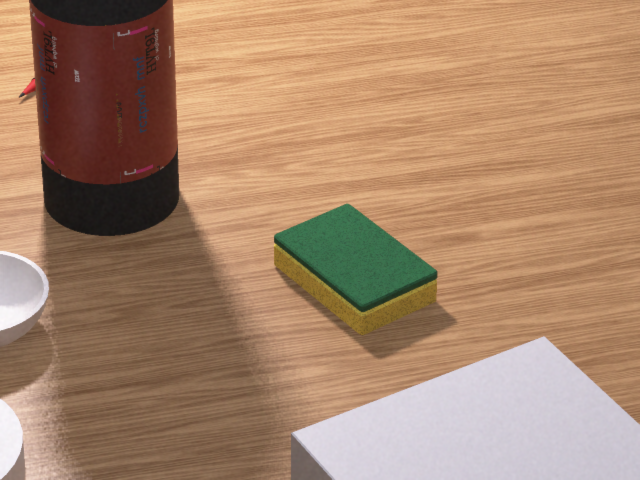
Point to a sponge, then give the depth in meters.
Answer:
[355, 268], 1.487 meters

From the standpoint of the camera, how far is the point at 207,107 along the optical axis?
5.502 ft

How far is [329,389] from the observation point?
56.36 inches

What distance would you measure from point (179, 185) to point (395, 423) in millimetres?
355

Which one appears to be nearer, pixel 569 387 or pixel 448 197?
pixel 569 387

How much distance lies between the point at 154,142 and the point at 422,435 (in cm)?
32.9

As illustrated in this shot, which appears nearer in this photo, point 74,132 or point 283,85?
point 74,132

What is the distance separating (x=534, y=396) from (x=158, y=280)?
0.982ft

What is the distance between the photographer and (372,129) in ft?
5.43

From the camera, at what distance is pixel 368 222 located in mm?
1526

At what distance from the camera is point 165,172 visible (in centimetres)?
155.1

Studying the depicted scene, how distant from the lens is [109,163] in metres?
1.52

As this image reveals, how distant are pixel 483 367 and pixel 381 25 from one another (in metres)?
0.49

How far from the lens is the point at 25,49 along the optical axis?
1.74 meters

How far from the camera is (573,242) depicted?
1.55 metres

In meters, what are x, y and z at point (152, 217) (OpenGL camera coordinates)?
(-0.107, 0.014, -1.559)

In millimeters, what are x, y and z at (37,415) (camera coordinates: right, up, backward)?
(-163, -101, -1411)

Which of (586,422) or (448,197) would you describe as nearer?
(586,422)
